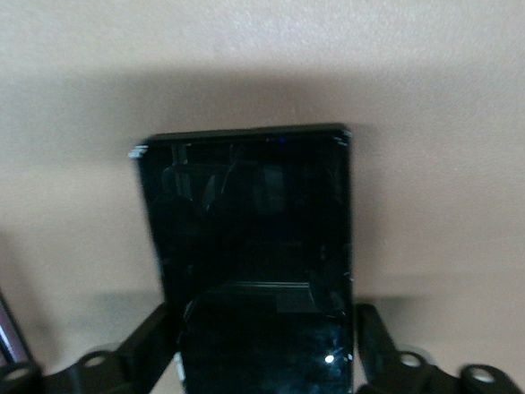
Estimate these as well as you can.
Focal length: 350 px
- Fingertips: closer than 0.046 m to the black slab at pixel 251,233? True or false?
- False.
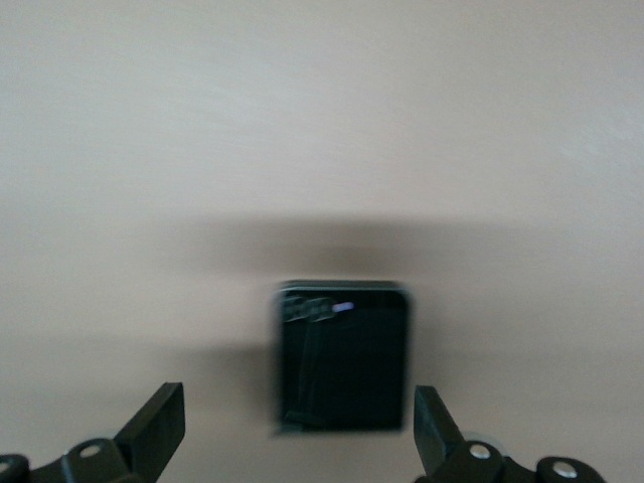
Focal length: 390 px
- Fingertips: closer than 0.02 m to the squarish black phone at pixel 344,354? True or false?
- False.
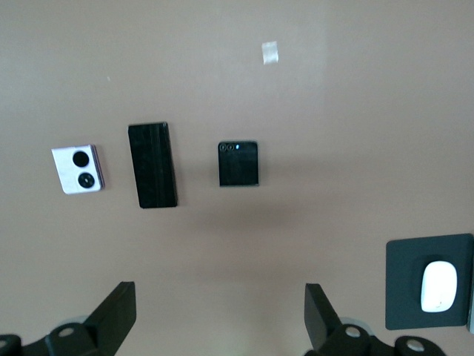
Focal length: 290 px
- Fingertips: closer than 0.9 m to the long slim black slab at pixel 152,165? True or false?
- True.
